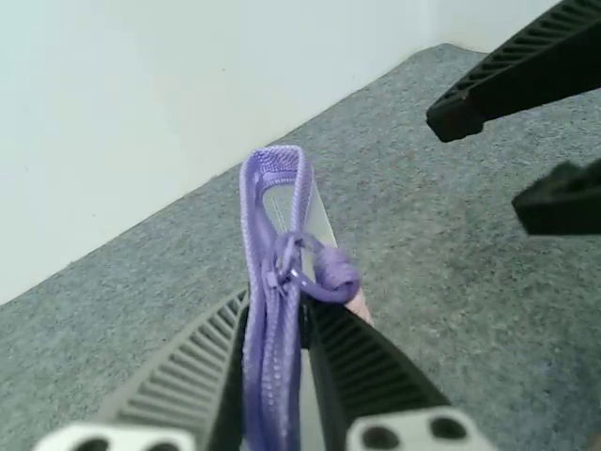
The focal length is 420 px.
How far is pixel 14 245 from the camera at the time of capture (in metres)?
0.47

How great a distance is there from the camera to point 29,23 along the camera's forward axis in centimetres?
41.5

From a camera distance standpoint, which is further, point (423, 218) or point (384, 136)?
point (384, 136)

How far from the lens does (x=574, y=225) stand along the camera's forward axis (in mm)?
97

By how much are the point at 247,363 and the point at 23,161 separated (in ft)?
1.52

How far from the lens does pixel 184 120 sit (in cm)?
54.6

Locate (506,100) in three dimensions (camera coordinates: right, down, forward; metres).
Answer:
(0.067, -0.040, 0.137)

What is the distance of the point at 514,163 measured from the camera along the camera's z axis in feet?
1.53

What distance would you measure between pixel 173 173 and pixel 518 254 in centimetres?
41.7

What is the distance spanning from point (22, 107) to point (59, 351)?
0.25 metres

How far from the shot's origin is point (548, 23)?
5.23 inches

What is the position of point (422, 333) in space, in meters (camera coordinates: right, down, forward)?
(0.097, 0.085, 0.335)

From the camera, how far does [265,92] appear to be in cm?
60.1

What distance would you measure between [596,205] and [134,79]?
1.645 feet

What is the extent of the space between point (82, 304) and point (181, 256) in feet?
0.37

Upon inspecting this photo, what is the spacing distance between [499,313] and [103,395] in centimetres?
33.0

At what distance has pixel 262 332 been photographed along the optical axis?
10.3 cm

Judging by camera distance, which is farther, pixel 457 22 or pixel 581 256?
pixel 457 22

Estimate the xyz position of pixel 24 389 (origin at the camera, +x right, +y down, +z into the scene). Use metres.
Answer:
(-0.246, 0.147, 0.381)

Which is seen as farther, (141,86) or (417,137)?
(417,137)

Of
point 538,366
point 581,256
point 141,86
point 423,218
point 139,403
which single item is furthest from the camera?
point 141,86

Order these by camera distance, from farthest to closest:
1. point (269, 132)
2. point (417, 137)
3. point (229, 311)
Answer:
point (269, 132) > point (417, 137) > point (229, 311)

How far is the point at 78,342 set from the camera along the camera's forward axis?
41.2 cm
